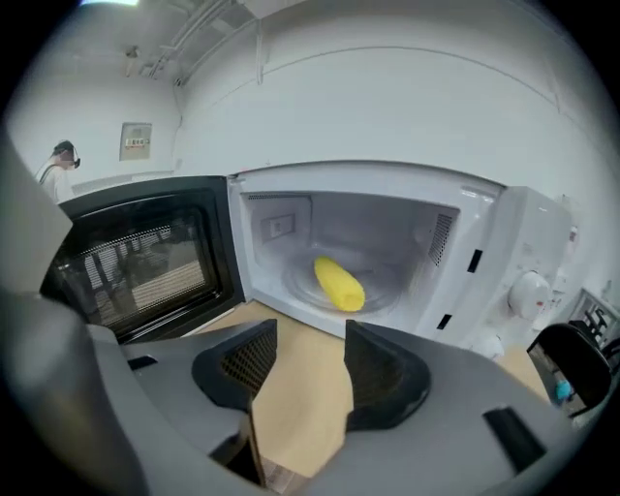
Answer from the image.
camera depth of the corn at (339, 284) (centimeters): 20.0
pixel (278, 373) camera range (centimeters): 16.4
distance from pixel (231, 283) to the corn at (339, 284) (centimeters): 18.9
